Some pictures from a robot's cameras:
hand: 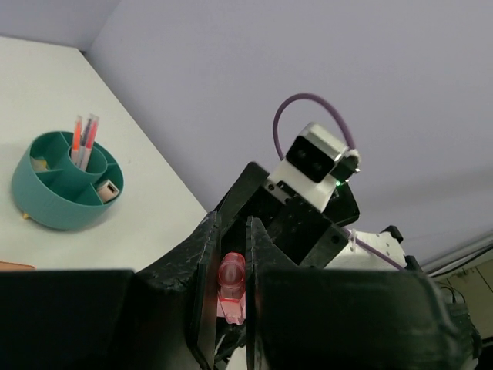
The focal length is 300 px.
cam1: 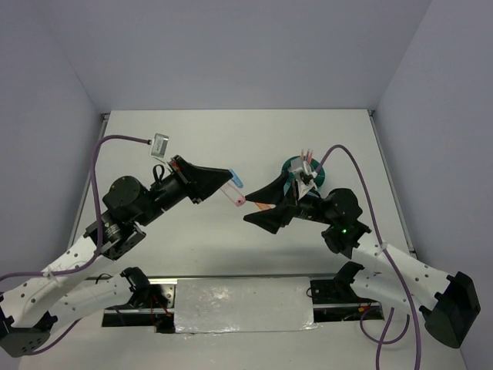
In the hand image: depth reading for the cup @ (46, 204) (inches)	17
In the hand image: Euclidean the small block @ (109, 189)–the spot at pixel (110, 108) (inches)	14
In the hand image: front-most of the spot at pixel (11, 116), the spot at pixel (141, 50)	spot at pixel (11, 116)
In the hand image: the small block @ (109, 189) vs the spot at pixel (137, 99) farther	spot at pixel (137, 99)
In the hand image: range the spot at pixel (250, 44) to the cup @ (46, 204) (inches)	22
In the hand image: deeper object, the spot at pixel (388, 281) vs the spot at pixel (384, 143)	spot at pixel (384, 143)
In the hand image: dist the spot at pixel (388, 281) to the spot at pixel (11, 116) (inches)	27
